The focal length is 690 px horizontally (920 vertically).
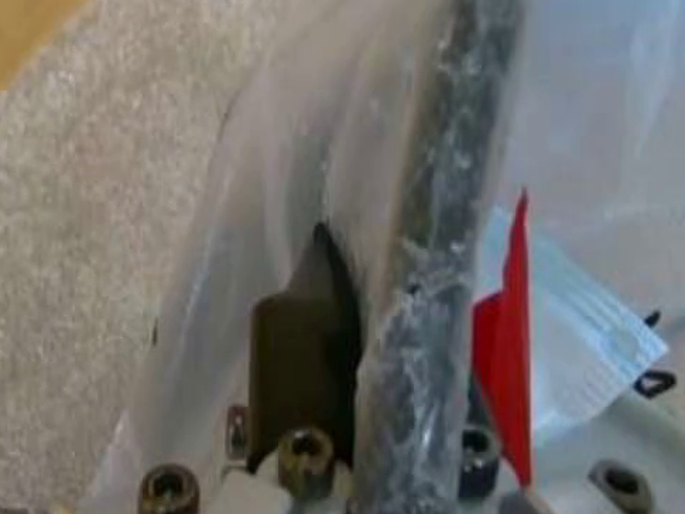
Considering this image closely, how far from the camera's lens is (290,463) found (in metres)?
0.10

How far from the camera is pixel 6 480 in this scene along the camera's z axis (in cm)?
39.4

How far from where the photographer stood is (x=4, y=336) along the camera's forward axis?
0.43 m

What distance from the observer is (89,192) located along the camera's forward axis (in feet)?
1.67

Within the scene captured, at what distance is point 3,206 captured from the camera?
0.46 metres

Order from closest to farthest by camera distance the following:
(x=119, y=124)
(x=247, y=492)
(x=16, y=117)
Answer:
(x=247, y=492) → (x=16, y=117) → (x=119, y=124)

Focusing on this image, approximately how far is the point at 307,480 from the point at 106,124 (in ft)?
1.59

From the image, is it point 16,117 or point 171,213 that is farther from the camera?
point 171,213

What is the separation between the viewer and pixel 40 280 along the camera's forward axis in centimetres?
46.0

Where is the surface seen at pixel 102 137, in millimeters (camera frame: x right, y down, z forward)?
(-190, -71, 530)

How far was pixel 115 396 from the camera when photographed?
0.46 meters

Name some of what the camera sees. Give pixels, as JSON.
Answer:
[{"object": "red cup", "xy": [506, 339]}]

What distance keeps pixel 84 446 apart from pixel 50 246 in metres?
0.12

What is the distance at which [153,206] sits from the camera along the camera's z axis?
1.774 ft

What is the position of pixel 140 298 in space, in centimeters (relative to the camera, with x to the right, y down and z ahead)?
(-15.2, 2.3, 50.4)

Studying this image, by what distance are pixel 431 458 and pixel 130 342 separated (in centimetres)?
42.5
